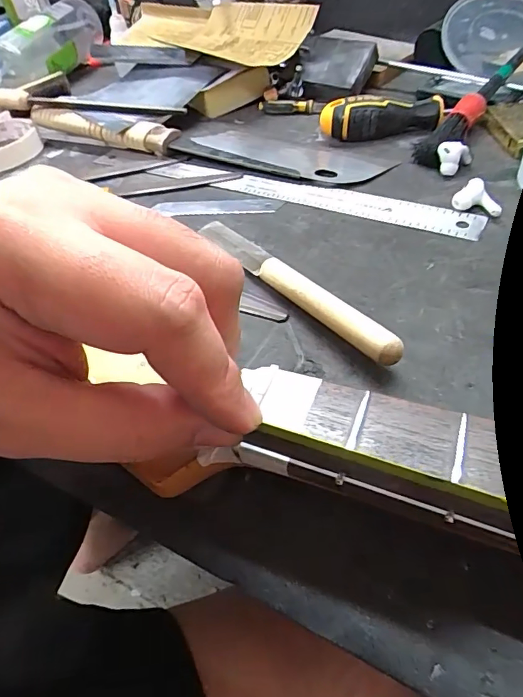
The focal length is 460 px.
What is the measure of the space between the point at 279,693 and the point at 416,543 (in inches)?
7.83

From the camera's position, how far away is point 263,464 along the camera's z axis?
0.532 ft

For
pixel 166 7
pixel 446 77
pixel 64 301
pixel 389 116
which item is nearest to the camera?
pixel 64 301

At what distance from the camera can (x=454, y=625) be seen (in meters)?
0.145

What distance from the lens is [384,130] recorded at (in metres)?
0.375

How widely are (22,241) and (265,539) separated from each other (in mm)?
128

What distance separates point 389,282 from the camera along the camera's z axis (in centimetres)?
25.7

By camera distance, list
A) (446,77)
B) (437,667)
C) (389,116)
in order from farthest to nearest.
(446,77), (389,116), (437,667)

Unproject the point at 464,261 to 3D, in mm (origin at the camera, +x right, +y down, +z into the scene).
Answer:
(118, -51, 265)

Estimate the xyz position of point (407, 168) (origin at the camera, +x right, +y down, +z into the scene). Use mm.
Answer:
(111, -136, 347)

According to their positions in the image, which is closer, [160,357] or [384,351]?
[160,357]

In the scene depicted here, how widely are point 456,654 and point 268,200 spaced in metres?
0.284

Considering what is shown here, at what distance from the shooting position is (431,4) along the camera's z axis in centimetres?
49.4

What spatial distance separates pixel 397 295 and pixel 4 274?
0.197m

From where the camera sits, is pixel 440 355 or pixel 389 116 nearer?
pixel 440 355

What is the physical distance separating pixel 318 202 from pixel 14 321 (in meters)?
0.253

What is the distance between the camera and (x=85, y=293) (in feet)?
0.347

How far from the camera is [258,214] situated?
1.058ft

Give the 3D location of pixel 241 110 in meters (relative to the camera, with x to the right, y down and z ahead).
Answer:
(-0.019, -0.235, 0.453)

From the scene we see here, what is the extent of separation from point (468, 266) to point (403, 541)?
0.166 m

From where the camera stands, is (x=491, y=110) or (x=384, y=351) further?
(x=491, y=110)

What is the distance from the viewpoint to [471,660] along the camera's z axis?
0.138 m

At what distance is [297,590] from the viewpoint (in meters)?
0.157
